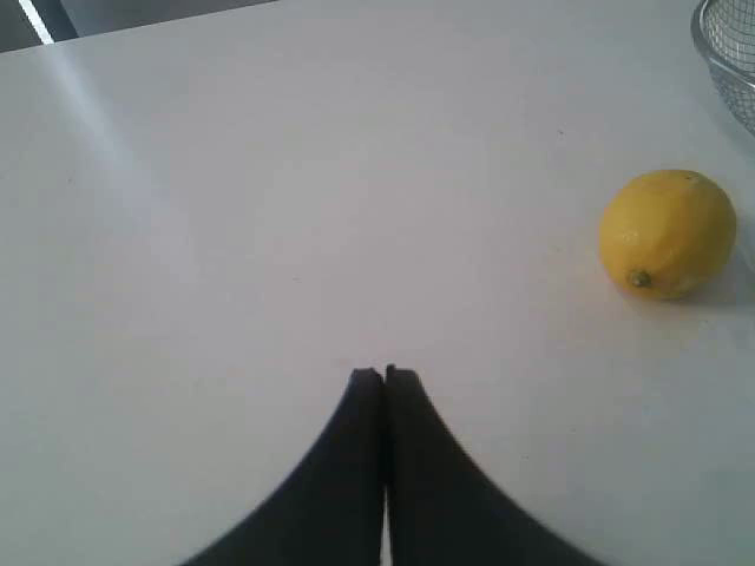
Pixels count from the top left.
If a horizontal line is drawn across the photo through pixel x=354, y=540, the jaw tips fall above it.
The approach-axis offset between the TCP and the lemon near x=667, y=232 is 133 mm.
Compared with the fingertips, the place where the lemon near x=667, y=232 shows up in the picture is higher.
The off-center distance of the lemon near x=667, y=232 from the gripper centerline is 121 mm right.
